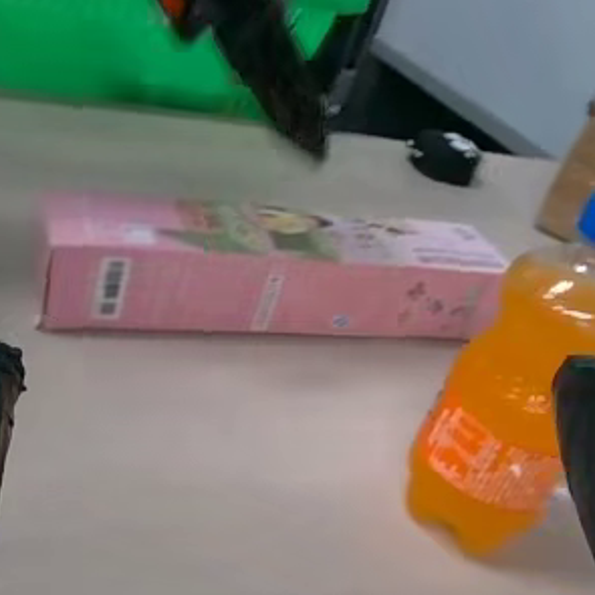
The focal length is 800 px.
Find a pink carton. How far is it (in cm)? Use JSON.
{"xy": [134, 265], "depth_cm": 38.1}
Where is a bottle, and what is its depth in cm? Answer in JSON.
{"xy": [571, 299], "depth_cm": 27.9}
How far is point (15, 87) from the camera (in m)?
0.643
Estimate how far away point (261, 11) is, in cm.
34.0
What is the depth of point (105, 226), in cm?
38.8
